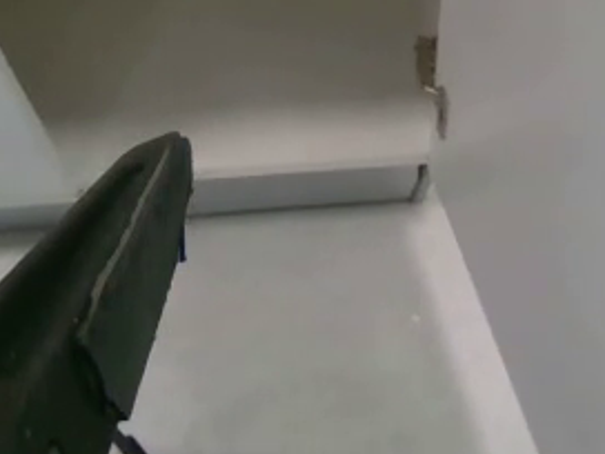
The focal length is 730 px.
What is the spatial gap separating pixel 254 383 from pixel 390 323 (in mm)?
150

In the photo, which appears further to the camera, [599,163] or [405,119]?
[405,119]

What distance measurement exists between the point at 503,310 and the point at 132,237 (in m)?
0.532

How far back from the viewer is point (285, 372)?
759 millimetres

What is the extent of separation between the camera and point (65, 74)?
2.752ft

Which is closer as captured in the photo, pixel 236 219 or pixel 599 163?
pixel 599 163

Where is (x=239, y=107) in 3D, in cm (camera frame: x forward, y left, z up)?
(78.7, 6.5, 12.7)

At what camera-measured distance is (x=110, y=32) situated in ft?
2.836

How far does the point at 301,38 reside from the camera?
0.830m

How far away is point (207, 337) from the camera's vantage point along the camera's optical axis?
790mm

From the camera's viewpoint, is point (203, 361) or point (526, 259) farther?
point (203, 361)

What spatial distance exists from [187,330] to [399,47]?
38.4 cm

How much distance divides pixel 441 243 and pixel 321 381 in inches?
7.97

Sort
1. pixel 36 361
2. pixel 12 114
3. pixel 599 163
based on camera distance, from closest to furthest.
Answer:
pixel 36 361
pixel 599 163
pixel 12 114

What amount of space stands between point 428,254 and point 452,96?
0.798ft

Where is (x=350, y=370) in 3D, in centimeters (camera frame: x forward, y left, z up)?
(75.1, -5.0, -14.5)

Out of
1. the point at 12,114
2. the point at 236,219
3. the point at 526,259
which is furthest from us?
the point at 236,219

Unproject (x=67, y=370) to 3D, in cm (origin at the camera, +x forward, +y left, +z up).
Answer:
(8.6, 2.5, -1.6)

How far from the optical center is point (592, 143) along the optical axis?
14.33 inches

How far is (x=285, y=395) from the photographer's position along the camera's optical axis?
2.449ft

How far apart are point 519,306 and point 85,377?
0.500 meters

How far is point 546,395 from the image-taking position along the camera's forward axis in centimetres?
53.1

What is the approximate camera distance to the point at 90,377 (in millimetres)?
91
